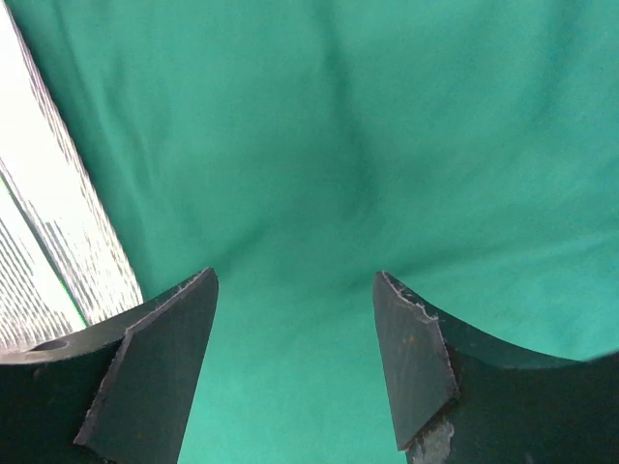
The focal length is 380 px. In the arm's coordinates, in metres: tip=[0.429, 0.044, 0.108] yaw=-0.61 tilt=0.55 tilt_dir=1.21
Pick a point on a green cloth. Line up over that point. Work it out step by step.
Green cloth: at (300, 147)
Going straight down, the gripper lands at: (322, 213)
Error right in the picture ≈ -0.014 m
Error up in the picture ≈ 0.040 m
Picture right, in the arm's axes = (cos(yaw), sin(yaw)) = (cos(-0.61), sin(-0.61)) = (0.820, -0.573)
Picture up, in the arm's axes = (-sin(yaw), cos(yaw)) = (0.573, 0.820)
Move = error right * picture right + error up * picture up = -0.014 * (0.820, -0.573) + 0.040 * (0.573, 0.820) = (0.011, 0.041) m
Target = tip + move = (0.429, 0.044) + (0.011, 0.041) = (0.440, 0.085) m
Distance to move = sqrt(0.011^2 + 0.041^2) = 0.042 m
Already lined up (within 0.02 m)? 0.042 >= 0.02, so no
